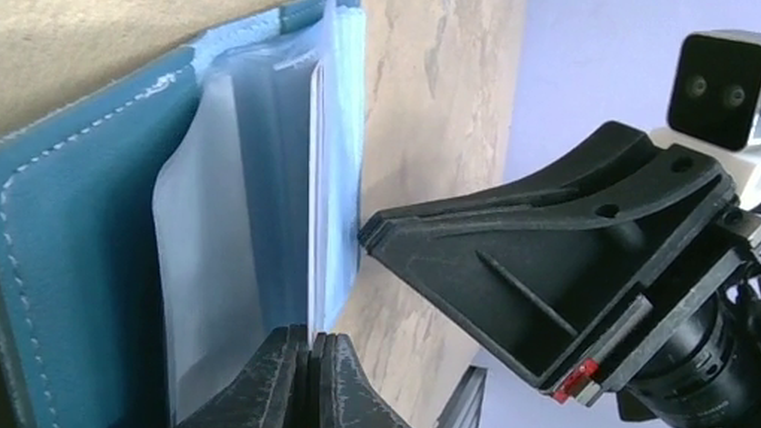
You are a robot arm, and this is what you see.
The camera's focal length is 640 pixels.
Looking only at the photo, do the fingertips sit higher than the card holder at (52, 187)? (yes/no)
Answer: no
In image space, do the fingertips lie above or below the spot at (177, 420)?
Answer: above
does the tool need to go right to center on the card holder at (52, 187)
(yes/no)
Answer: no
